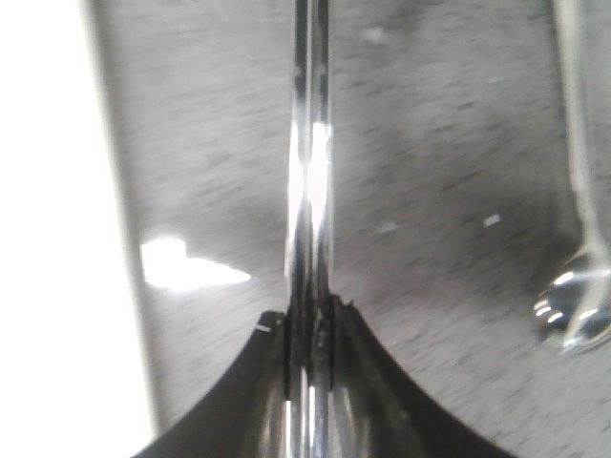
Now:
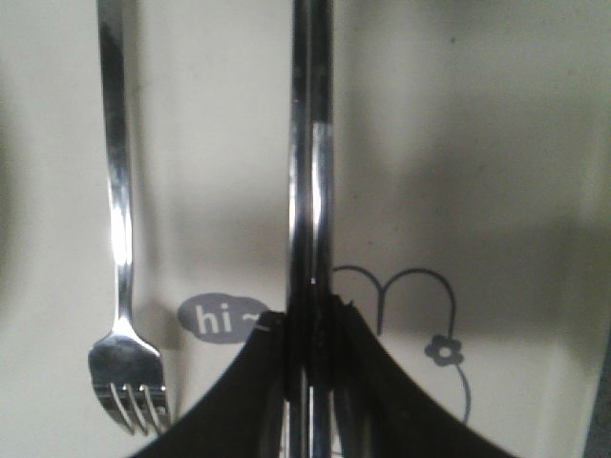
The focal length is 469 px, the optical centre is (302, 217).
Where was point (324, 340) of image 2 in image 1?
moved
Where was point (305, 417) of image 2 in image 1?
moved
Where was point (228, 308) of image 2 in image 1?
out of view
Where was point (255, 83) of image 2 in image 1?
out of view
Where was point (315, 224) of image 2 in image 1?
moved
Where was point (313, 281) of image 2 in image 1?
moved
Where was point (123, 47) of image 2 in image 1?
out of view
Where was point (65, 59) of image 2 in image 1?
out of view
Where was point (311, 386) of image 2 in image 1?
moved
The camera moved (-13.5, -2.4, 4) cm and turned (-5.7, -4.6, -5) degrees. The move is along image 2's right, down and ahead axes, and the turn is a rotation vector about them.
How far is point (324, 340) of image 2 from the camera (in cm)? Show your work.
Same point in image 1: it moved, so can't triangulate
Estimated depth ≈ 11.2 cm
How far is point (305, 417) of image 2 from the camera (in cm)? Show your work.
Same point in image 1: it moved, so can't triangulate
Estimated depth ≈ 10.9 cm
